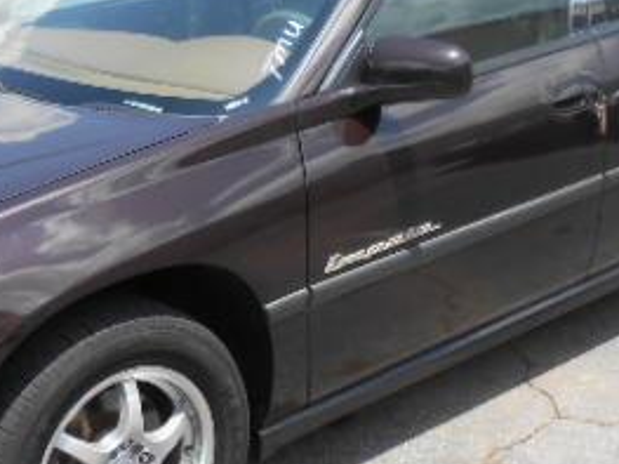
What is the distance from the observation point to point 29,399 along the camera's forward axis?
245 cm

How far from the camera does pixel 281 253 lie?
290 cm

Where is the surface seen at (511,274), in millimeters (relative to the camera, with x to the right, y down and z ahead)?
(560, 116, 3592)

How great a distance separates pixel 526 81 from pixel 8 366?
1750 millimetres

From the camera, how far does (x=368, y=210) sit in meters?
3.09

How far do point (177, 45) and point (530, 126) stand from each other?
1004 mm

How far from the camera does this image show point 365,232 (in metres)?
3.10

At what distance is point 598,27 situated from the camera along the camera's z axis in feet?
12.5

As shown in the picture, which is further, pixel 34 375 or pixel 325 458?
pixel 325 458

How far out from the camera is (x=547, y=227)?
3.66 m

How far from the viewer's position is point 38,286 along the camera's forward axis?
2.43 meters

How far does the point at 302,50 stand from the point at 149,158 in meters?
0.58

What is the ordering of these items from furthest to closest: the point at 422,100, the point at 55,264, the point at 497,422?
the point at 497,422 > the point at 422,100 > the point at 55,264

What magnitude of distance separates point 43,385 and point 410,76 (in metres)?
1.17

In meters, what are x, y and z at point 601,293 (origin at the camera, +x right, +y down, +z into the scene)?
(0.90, 0.19, 4.02)

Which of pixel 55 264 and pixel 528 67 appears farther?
pixel 528 67

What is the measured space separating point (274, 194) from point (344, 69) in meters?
0.41

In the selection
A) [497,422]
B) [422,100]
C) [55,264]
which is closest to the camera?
[55,264]

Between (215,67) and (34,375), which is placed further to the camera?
(215,67)

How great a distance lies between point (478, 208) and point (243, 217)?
84 cm

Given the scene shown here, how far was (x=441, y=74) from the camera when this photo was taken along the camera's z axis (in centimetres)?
298

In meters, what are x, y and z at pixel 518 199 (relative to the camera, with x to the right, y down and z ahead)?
(0.57, -0.09, 3.53)

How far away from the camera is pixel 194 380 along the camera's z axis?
110 inches
